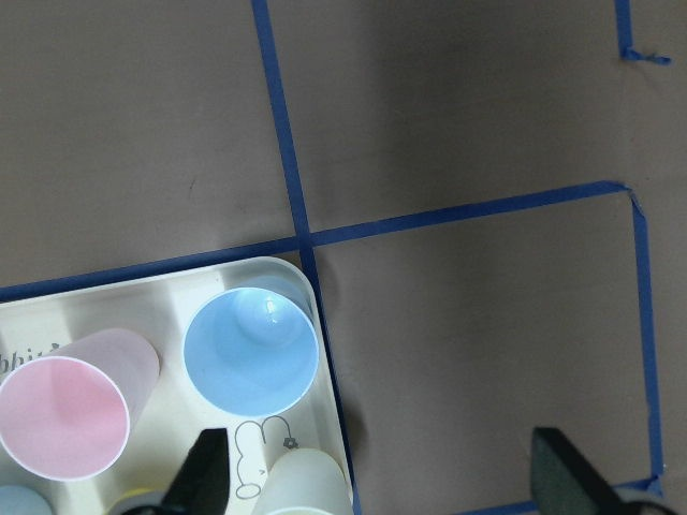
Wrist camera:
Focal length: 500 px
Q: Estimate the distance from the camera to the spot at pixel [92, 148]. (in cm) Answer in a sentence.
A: It's 33.6 centimetres away.
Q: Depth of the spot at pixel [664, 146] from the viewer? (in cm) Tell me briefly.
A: Roughly 34.8 centimetres from the viewpoint.
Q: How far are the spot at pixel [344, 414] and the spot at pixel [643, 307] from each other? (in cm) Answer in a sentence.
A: I'd say 23.7 centimetres.
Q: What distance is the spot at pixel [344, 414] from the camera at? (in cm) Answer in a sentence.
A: The camera is 37.7 centimetres from the spot at pixel [344, 414].
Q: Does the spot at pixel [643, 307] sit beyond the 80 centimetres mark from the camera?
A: no
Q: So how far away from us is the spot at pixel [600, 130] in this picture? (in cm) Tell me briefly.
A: Roughly 34.5 centimetres from the viewpoint.
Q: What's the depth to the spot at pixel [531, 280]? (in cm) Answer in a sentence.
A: It's 36.2 centimetres away.
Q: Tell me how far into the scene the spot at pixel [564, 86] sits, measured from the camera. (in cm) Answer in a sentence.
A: It's about 33.9 centimetres away.
